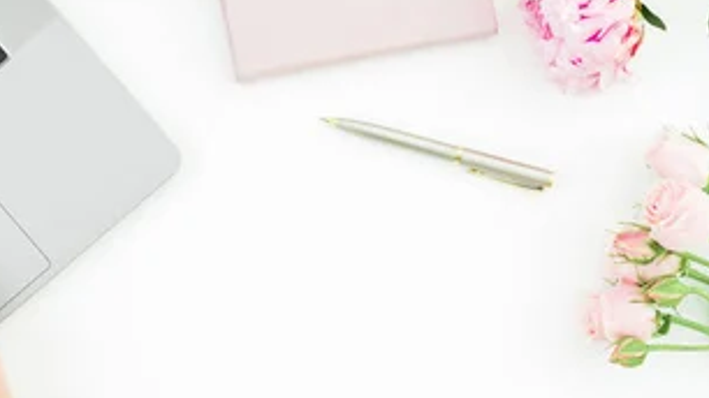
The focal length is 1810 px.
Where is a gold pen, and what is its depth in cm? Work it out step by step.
Position in the image: (455, 153)
Opposite edges: (323, 119), (552, 183)
Apparent span = √((552 − 323)² + (183 − 119)²) = 238 px
Physical span ≈ 13.3 cm
Distance from the camera = focal length × physical span ÷ apparent span = 1810 × 13.3 ÷ 238 = 101.1 cm
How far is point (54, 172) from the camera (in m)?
0.999
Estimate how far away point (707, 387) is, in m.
1.017
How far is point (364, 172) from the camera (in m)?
1.027
